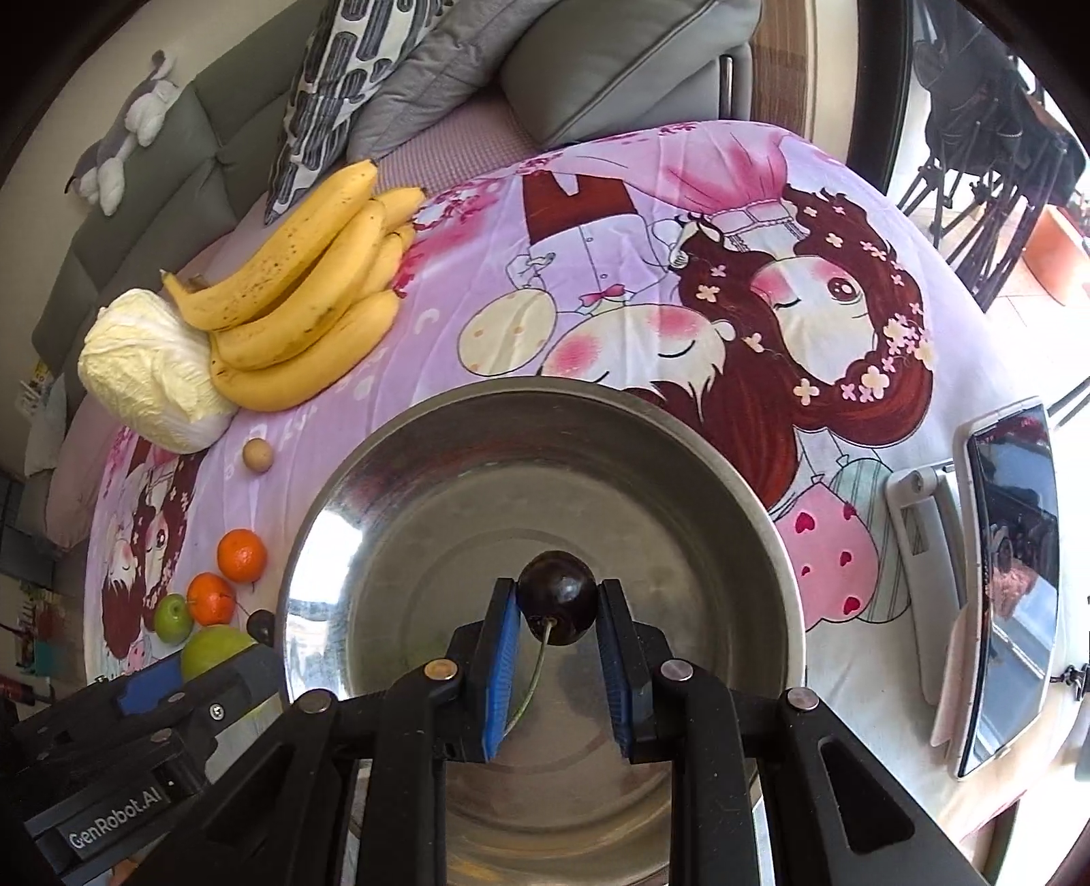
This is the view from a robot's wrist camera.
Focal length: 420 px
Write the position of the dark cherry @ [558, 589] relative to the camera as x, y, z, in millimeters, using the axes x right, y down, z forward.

(1, 29, 109)

